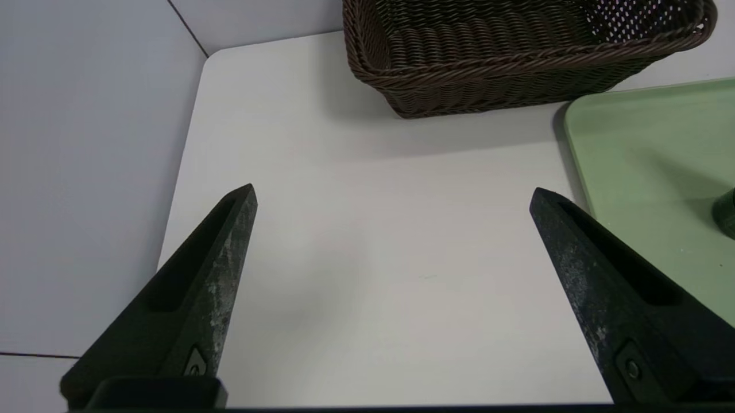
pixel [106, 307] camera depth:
13.3 inches
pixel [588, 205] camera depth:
13.1 inches
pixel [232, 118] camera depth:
18.1 inches
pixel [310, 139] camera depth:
16.8 inches
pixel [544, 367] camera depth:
11.4 inches
